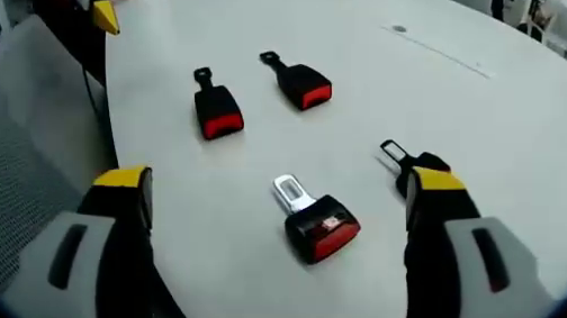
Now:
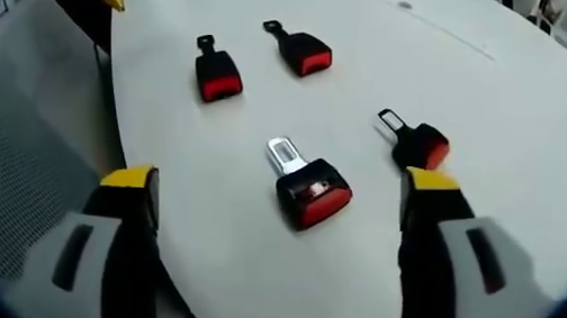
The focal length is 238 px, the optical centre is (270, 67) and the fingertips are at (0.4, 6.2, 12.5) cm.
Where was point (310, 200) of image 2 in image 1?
[320, 237]
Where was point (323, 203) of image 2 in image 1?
[332, 239]
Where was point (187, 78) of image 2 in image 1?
[187, 113]
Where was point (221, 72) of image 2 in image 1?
[221, 108]
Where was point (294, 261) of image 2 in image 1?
[305, 293]
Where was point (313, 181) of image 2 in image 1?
[322, 218]
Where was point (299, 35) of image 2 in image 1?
[298, 67]
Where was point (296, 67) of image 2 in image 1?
[296, 101]
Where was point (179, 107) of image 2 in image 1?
[180, 143]
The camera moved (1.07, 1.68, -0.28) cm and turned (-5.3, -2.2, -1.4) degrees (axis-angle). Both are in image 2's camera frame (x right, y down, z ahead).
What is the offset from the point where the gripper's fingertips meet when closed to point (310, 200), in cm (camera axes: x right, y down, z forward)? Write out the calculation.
In image 1: (320, 237)
Lens distortion: too large to triangulate
Depth by eye ≈ 15.3 cm
Right of the camera ≈ 2.9 cm
Down from the camera ≈ 9.8 cm
Offset = (right, down, depth) - fingertips = (2.9, 9.8, 15.3) - (0.4, 6.2, 12.5) = (2.5, 3.6, 2.8) cm
Would closing now pinch that exact spot? no
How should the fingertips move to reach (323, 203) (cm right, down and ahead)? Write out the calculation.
In image 1: (332, 239)
Lens distortion: too large to triangulate
Depth by eye ≈ 15.3 cm
Right of the camera ≈ 4.0 cm
Down from the camera ≈ 10.2 cm
Offset = (right, down, depth) - fingertips = (4.0, 10.2, 15.3) - (0.4, 6.2, 12.5) = (3.6, 4.0, 2.8) cm
Would closing now pinch that exact spot? no
